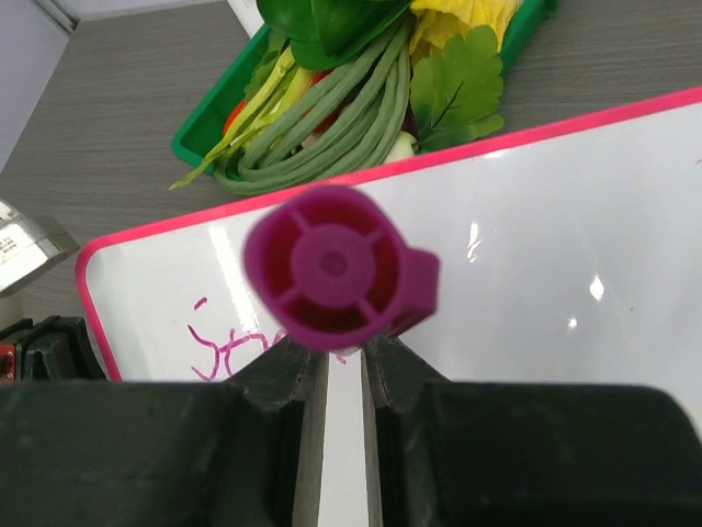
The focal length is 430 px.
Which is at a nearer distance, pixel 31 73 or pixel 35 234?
pixel 35 234

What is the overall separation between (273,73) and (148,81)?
11.08 inches

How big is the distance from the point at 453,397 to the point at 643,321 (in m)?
0.192

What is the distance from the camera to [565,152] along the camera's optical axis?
178 millimetres

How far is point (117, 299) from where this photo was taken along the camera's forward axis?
22.8 cm

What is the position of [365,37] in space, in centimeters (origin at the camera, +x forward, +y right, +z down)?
(32.3, 1.0, -17.0)

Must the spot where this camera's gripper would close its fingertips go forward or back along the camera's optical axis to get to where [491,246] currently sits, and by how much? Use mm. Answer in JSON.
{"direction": "forward", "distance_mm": 42}

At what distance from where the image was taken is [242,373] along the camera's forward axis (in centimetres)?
8.6

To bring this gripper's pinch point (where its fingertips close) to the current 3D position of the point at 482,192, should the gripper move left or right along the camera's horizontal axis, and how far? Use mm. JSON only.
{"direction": "right", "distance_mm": 60}

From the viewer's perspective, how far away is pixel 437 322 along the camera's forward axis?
20.2 cm

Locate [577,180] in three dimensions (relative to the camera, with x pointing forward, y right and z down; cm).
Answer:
(18.0, 9.5, -3.5)

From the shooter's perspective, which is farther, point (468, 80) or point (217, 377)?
point (468, 80)

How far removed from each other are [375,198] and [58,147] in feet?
1.847

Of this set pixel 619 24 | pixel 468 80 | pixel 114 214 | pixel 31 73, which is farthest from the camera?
pixel 31 73

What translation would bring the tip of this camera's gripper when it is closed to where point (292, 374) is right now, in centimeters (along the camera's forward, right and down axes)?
(-6.4, -0.9, 0.4)

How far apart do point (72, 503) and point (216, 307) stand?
197 mm

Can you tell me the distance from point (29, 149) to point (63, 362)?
1.737 feet

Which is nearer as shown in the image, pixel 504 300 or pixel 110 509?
pixel 110 509

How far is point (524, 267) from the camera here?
190mm

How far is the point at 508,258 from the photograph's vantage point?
191 millimetres

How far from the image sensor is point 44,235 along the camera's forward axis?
0.667 feet

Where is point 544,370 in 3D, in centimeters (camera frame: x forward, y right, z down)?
(19.4, 8.7, 4.9)

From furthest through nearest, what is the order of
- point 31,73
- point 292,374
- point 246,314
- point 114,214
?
point 31,73 > point 114,214 > point 246,314 > point 292,374

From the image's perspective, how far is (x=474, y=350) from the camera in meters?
0.200

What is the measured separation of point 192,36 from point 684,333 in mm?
626

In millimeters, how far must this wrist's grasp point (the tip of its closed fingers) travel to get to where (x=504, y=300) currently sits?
84

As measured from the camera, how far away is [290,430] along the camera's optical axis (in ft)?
0.184
